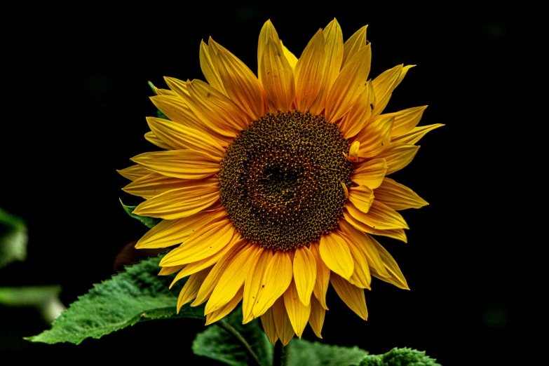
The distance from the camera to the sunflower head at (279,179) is 21.0 in.
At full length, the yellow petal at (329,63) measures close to 2.1 in.
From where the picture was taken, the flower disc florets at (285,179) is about 20.9 in away.
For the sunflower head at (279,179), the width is 7.6 in.
